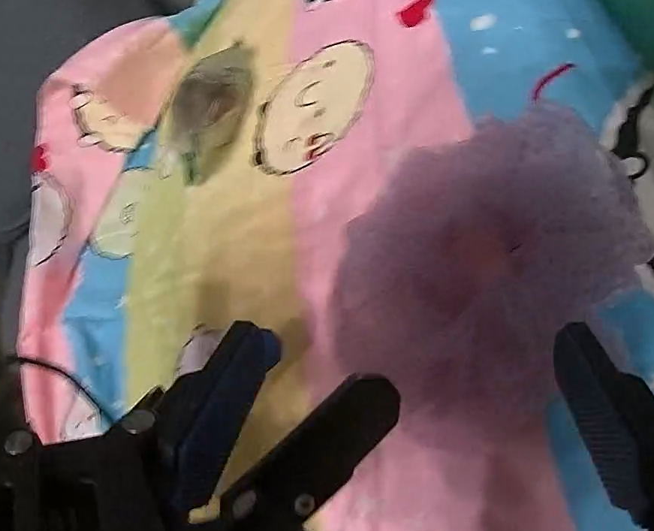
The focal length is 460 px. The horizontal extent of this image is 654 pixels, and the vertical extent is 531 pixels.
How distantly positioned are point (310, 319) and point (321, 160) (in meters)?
0.091

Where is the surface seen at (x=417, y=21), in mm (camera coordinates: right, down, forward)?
(49, -142, 238)

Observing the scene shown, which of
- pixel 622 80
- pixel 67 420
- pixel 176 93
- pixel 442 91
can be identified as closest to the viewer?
pixel 622 80

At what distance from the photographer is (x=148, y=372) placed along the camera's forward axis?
0.348m

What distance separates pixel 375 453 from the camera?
18.7 centimetres

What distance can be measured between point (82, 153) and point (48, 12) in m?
0.182

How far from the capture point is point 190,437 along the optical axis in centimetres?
7.9

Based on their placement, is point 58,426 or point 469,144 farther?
point 58,426

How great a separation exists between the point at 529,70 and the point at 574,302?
10.7 centimetres

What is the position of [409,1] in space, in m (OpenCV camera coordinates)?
(0.046, -0.163, 0.248)

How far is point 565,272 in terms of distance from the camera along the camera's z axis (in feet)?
0.491

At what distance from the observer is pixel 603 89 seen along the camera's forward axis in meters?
0.153

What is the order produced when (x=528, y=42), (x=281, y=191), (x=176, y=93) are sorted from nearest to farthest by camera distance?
(x=528, y=42) < (x=281, y=191) < (x=176, y=93)

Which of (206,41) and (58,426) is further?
(206,41)

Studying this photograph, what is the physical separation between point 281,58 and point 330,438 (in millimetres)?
304

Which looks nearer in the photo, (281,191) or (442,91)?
(442,91)

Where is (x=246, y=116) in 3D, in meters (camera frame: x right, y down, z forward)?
(-0.064, -0.112, 0.337)

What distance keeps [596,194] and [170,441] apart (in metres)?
0.155

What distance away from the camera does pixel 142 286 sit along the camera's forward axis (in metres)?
0.388

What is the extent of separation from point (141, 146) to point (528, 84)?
0.471 meters

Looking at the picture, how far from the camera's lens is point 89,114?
484mm

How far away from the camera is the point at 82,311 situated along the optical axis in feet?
1.465

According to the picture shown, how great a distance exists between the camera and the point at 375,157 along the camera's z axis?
0.230 m
